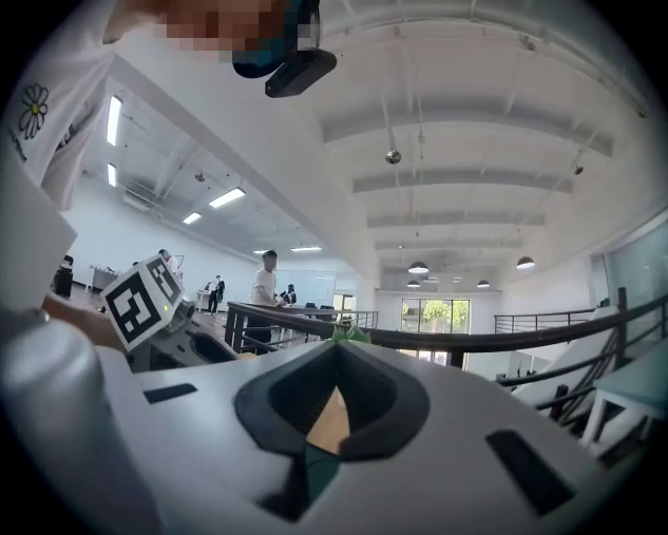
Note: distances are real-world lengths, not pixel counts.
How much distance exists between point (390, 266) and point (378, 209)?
2.970 meters

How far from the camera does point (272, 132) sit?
1314 mm

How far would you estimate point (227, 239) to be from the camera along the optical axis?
561.1cm

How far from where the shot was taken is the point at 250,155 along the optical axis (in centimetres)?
114.8

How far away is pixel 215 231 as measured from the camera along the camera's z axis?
208.01 inches

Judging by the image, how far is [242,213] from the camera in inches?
180.98

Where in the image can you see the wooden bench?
(330,420)

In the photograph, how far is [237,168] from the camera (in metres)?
1.185

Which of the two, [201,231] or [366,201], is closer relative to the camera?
[366,201]

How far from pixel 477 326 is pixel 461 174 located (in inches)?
228.27

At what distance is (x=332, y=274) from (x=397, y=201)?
3.381 meters

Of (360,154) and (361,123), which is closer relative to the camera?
(361,123)

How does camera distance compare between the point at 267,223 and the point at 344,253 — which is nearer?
the point at 344,253

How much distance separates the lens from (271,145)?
1.338 m

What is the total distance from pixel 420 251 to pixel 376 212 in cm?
249.9

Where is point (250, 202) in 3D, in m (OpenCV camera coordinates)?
(-2.311, -1.804, 3.941)

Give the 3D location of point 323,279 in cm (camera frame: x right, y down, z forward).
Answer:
(-39.3, 43.4, 591.7)

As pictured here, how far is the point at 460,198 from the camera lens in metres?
2.926
